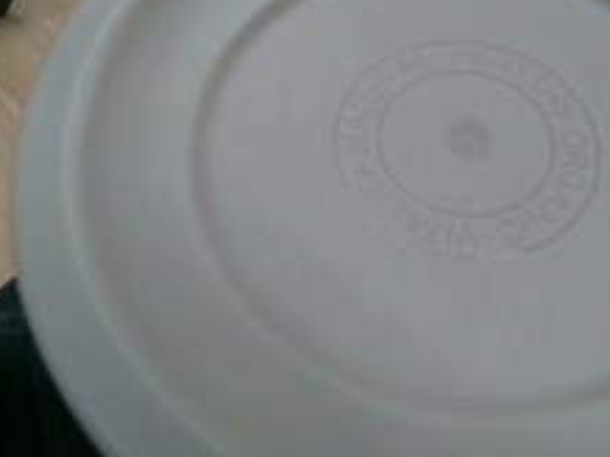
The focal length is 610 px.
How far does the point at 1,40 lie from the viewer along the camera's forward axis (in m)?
0.230

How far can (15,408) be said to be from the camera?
66 mm

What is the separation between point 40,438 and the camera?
66 mm

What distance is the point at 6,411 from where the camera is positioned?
66 millimetres

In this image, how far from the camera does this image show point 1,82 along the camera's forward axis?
220 mm

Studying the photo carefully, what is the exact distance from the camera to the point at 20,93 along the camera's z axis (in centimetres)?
21.6
